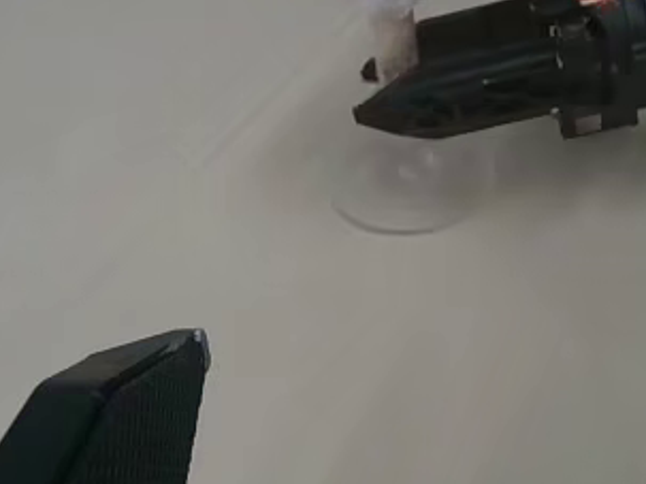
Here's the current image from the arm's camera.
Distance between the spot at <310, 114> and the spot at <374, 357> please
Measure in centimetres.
15.2 cm

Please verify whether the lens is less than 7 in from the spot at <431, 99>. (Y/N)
N

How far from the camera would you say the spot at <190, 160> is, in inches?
14.9 in

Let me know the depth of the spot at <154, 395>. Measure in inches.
3.5 in

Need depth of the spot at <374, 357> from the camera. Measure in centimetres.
27.3 cm

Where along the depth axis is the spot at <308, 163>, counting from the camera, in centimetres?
36.1 cm

